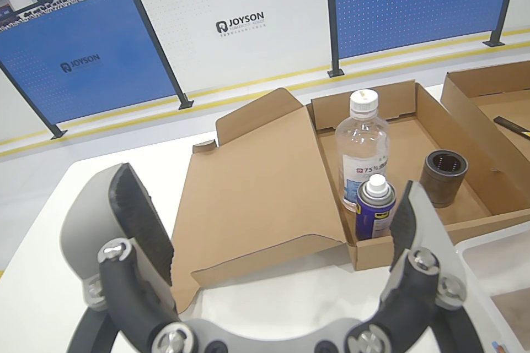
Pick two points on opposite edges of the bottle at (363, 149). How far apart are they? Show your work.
Physical size: about 5.9 cm
Edge pixels: (338, 151), (388, 148)
Size in pixels = sqrt((388 - 338)^2 + (151 - 148)^2) = 50 px
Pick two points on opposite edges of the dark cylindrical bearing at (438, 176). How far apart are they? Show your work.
Physical size: about 4.9 cm
Edge pixels: (422, 170), (459, 185)
Size in pixels = sqrt((459 - 422)^2 + (185 - 170)^2) = 40 px
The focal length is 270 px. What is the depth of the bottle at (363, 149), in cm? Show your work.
Distance = focal length * physical size / size in pixels = 270 * 5.9 / 50 = 31.9 cm
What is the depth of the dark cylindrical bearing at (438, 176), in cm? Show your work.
Distance = focal length * physical size / size in pixels = 270 * 4.9 / 40 = 33.1 cm
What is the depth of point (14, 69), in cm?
223.0
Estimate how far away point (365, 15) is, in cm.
213.5
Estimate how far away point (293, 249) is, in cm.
29.7
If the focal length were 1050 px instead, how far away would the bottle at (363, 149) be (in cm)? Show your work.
Distance = focal length * physical size / size in pixels = 1050 * 5.9 / 50 = 123.9 cm
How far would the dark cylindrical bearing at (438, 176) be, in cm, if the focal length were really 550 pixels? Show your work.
Distance = focal length * physical size / size in pixels = 550 * 4.9 / 40 = 67.4 cm
